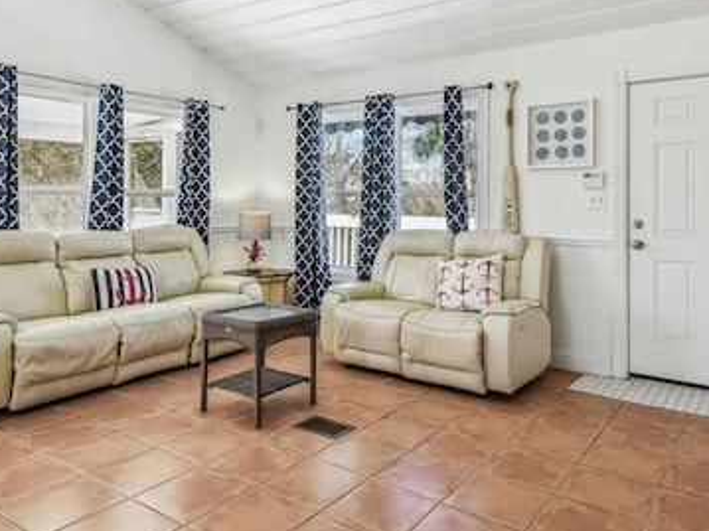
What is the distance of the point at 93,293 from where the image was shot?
13.4 feet

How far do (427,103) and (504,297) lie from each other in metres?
1.73

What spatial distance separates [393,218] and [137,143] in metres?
2.27

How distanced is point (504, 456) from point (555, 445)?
30cm

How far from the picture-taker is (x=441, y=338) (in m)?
3.62

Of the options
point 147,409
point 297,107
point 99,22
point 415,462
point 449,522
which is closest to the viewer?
point 449,522

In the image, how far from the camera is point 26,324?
3622 mm

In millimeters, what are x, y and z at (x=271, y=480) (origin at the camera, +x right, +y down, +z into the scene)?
(-339, 886, 2611)

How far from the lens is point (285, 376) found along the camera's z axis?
140 inches

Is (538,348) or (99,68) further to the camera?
(99,68)

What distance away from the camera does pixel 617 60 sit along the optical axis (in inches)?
146

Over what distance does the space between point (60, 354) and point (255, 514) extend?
67.4 inches

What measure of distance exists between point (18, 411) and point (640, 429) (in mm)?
3309

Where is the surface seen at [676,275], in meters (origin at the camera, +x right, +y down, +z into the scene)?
(2.03, 0.05, 3.68)

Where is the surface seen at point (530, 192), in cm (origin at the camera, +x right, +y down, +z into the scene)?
(127, -53, 418)

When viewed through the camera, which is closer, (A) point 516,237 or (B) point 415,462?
(B) point 415,462

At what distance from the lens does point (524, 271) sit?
3.97 meters

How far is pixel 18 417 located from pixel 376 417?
190 cm

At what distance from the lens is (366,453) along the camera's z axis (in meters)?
2.87

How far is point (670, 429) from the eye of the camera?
3091 mm

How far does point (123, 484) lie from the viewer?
260 cm

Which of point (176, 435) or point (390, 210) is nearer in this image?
point (176, 435)

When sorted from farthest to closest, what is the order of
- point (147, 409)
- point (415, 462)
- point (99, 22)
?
point (99, 22), point (147, 409), point (415, 462)
